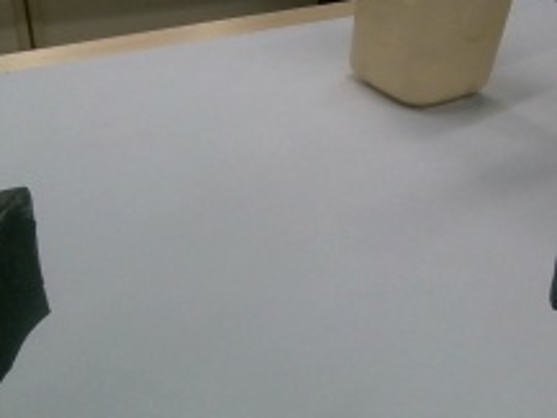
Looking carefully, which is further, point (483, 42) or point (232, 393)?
point (483, 42)

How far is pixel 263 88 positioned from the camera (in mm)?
393

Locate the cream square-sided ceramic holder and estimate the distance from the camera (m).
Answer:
(435, 11), 0.340 m

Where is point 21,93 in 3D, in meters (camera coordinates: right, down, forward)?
(-0.172, -0.077, 0.358)

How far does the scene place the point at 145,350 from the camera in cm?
20.2

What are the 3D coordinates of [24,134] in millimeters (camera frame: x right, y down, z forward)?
(-150, -44, 316)

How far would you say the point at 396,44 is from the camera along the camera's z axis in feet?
1.19

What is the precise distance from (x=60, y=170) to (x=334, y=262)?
0.502ft

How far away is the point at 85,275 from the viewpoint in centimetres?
22.9

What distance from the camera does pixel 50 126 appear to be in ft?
1.07

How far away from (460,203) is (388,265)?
6.9 centimetres

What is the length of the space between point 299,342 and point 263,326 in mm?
15

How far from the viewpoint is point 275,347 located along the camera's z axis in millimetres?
208

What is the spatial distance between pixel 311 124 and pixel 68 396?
0.734 feet

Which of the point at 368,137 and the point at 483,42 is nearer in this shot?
the point at 368,137

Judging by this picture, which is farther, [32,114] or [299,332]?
[32,114]

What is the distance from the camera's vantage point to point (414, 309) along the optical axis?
0.23 metres

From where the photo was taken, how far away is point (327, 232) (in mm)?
266
